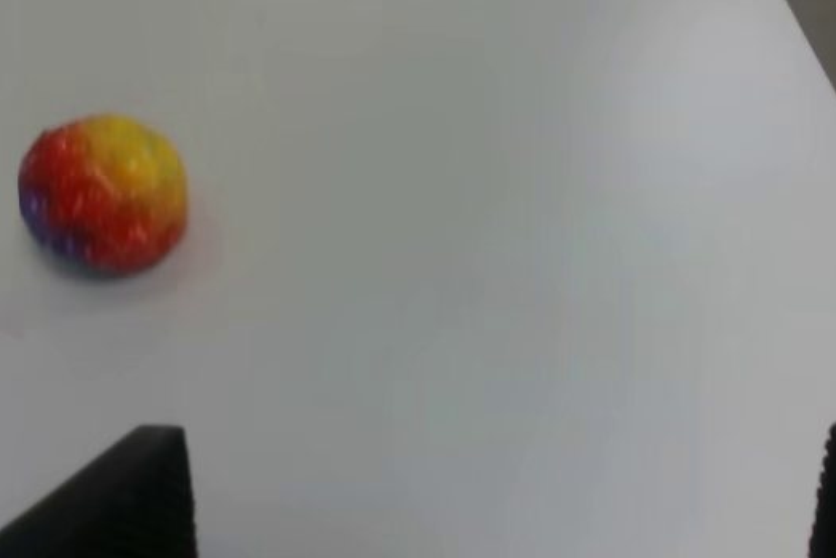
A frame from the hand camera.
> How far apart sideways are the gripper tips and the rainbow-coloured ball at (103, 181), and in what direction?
14.5 centimeters left, more or less.
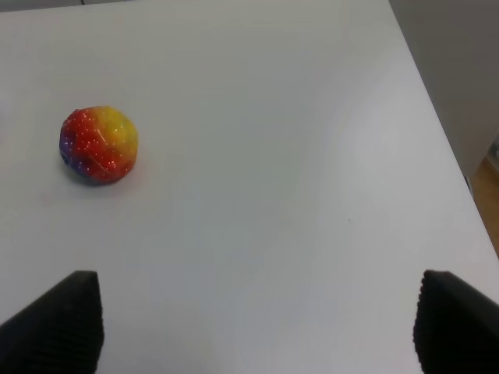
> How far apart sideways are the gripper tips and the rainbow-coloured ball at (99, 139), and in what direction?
12.0 centimeters left, more or less.
